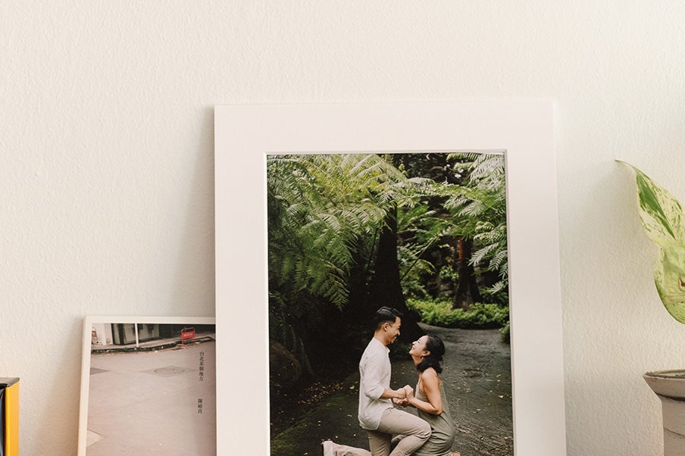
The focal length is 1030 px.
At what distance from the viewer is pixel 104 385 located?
2.94ft

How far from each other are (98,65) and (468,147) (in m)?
0.34

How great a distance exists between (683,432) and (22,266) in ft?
1.87

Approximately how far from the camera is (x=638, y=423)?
3.03 feet

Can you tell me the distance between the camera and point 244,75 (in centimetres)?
91

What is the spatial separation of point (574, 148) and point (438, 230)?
143 mm

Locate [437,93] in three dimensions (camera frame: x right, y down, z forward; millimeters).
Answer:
(83, -119, 916)

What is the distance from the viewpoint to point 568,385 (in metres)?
0.92

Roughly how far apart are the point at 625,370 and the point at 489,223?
175 millimetres

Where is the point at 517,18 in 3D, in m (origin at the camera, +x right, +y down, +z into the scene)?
(0.15, -0.19, 0.92)

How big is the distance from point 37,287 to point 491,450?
42 cm

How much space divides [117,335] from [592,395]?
0.42 m

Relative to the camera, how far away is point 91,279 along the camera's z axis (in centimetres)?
91

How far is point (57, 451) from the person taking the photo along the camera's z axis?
90 centimetres

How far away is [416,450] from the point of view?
89cm

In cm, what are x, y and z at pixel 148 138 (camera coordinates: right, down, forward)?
(-17, -8, 91)

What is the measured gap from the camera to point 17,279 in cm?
90

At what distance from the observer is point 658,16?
93 centimetres
